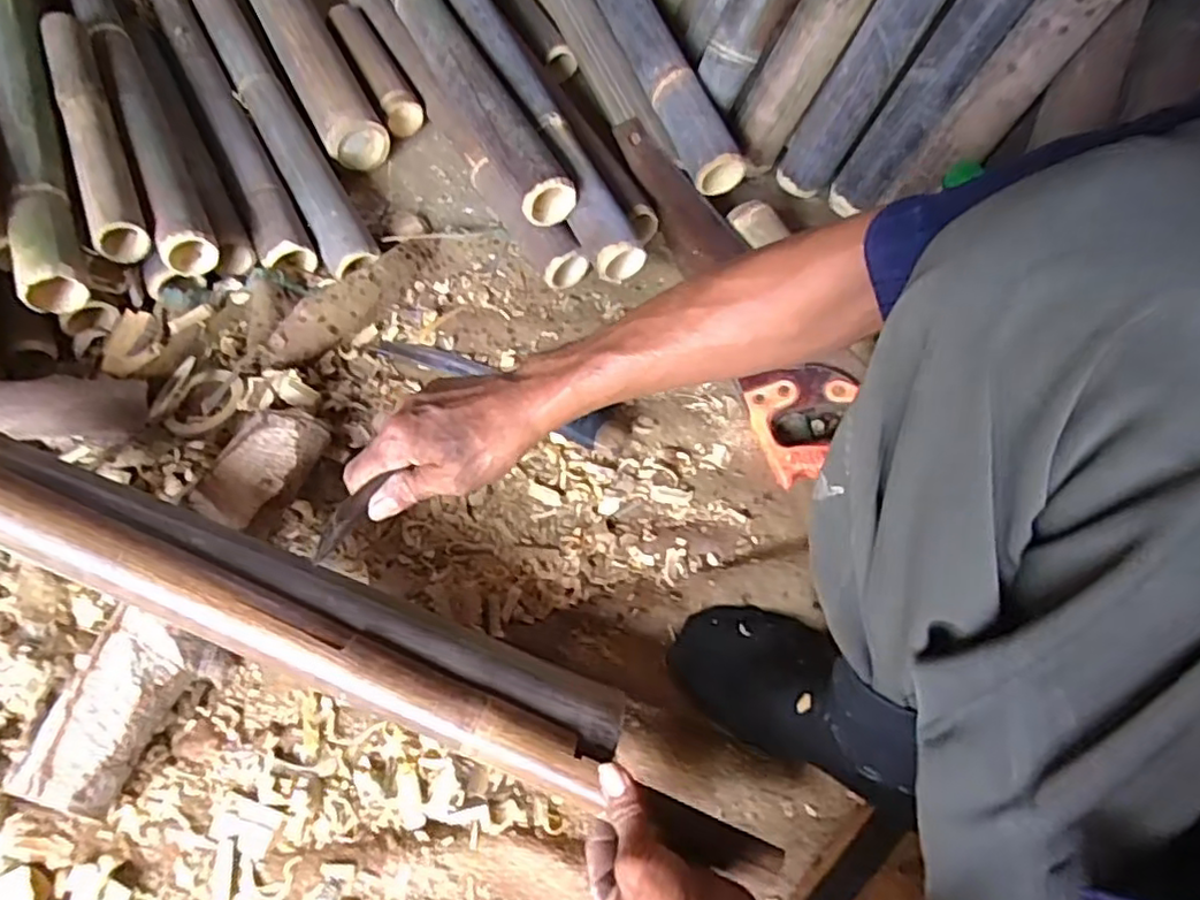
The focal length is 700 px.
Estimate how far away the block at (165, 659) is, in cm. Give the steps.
Opposite edges: (317, 418), (52, 811)
Actual span: about 38.9 cm
Span in the image = sqrt((317 - 52)^2 + (811 - 418)^2) = 474 px
Depth = focal length * actual span / span in the image = 700 * 38.9 / 474 = 57.4 cm
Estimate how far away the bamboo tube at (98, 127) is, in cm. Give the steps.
Opposite edges: (63, 13), (126, 267)
Actual span: about 29.1 cm
Span in the image = sqrt((126 - 63)^2 + (267 - 13)^2) = 262 px
Depth = focal length * actual span / span in the image = 700 * 29.1 / 262 = 77.7 cm
